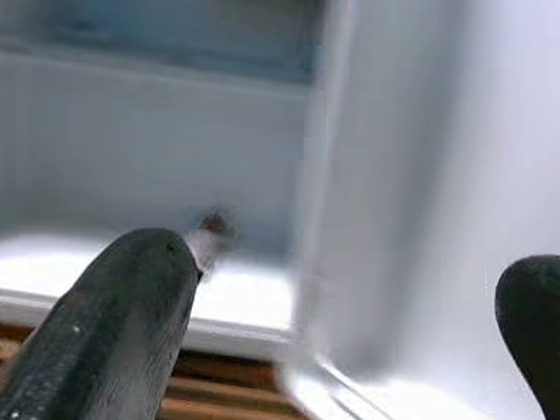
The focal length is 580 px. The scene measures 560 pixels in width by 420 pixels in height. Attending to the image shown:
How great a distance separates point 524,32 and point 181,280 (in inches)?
9.89

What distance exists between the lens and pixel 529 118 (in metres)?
0.283

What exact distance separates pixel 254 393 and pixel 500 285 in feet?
1.296

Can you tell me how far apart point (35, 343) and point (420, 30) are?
28.1 centimetres

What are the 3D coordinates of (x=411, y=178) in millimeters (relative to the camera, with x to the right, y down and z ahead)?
(76, -18, 330)

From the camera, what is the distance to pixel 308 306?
0.338m

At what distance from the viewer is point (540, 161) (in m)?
0.280

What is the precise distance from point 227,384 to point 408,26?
0.322 meters

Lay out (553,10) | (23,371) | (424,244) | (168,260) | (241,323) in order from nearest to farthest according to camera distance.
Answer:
(23,371) < (168,260) < (553,10) < (424,244) < (241,323)

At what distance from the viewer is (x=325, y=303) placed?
0.339 metres

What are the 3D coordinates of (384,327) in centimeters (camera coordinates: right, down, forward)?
(6.5, 7.2, 35.3)

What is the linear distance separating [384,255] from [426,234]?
27mm

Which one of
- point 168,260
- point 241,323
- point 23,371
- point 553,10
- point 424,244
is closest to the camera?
point 23,371

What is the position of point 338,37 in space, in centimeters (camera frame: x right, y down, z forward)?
(3.0, -8.7, 29.5)

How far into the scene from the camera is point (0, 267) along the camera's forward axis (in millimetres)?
531

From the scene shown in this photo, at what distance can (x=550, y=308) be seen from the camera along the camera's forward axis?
83 millimetres

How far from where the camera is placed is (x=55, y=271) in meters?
0.536

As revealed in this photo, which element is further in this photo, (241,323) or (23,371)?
(241,323)

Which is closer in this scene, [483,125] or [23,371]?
[23,371]

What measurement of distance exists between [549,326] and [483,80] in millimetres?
243

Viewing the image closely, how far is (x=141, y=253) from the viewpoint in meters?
0.087

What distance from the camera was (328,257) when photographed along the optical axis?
332 millimetres

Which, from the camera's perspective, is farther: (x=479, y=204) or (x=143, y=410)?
(x=479, y=204)
